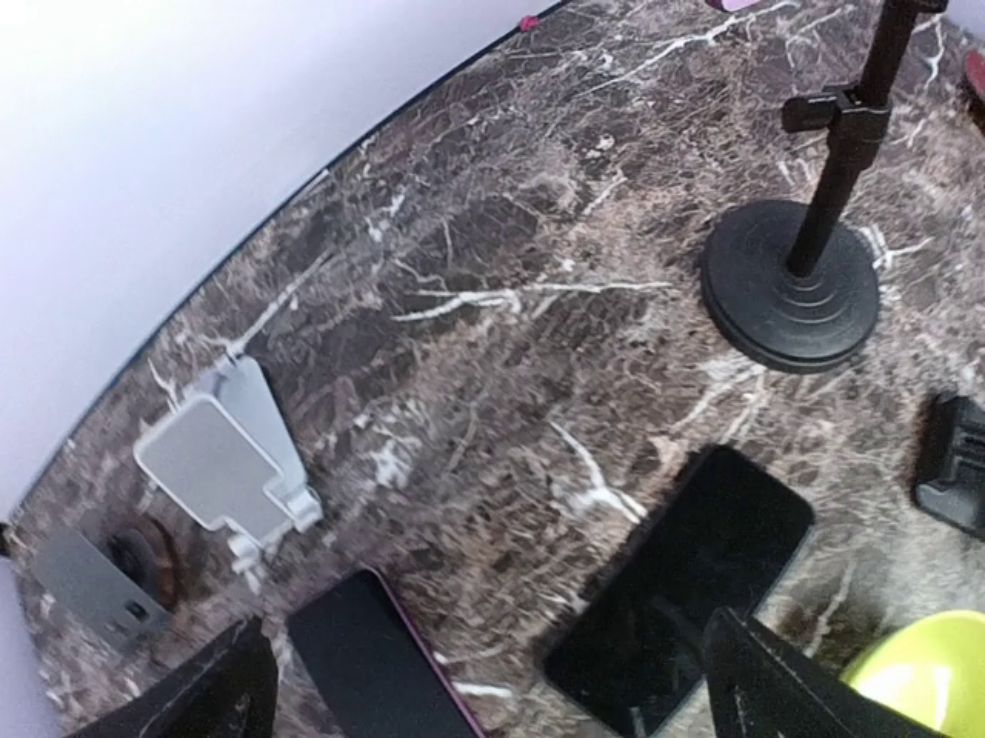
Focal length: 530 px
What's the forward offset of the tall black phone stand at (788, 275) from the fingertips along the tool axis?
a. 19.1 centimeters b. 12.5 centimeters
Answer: a. 19.1 centimeters
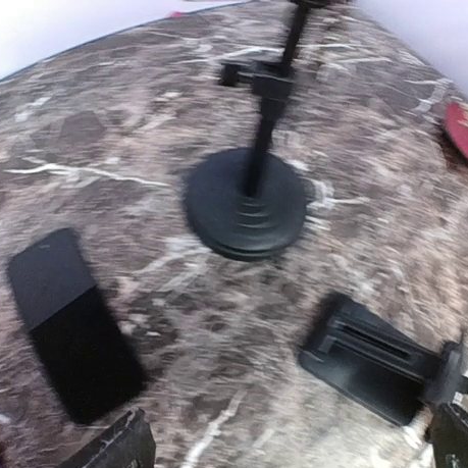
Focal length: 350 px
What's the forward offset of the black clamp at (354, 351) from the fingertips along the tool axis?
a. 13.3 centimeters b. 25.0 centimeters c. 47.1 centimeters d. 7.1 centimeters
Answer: a. 13.3 centimeters
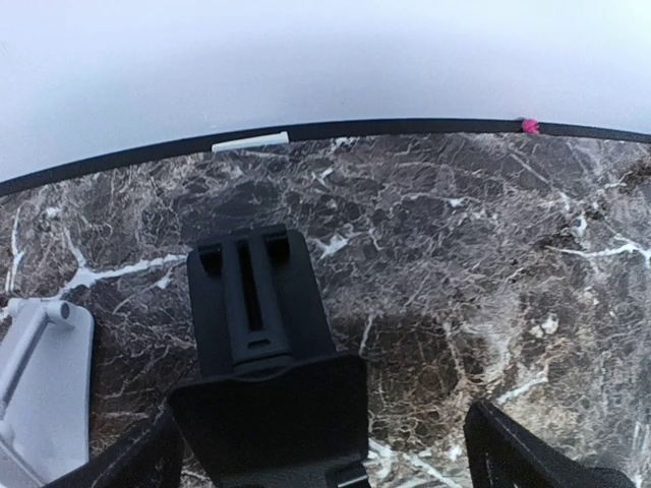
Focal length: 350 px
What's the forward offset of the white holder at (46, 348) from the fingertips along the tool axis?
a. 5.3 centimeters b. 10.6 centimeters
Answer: a. 5.3 centimeters
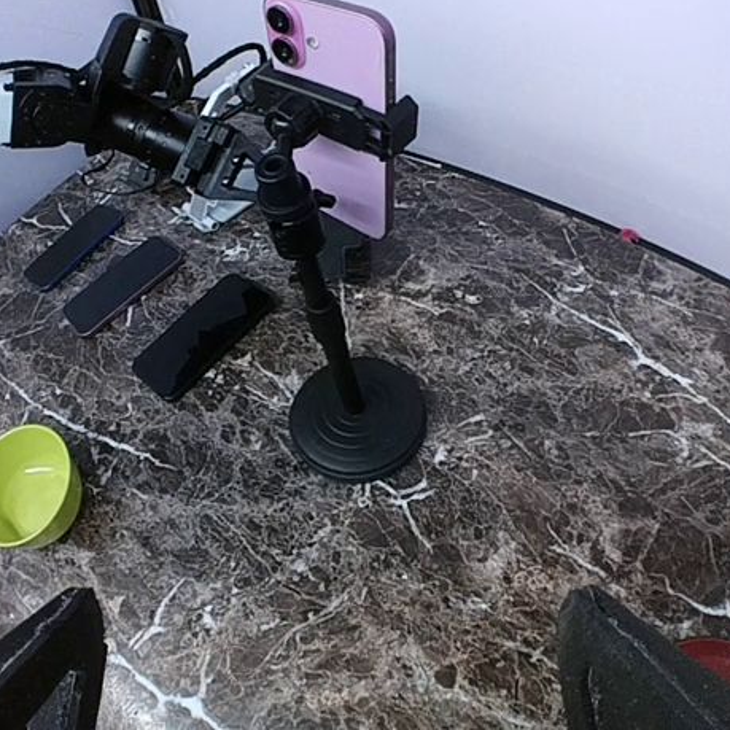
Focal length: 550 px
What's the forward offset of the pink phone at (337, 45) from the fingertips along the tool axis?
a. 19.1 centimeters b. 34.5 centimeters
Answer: a. 19.1 centimeters
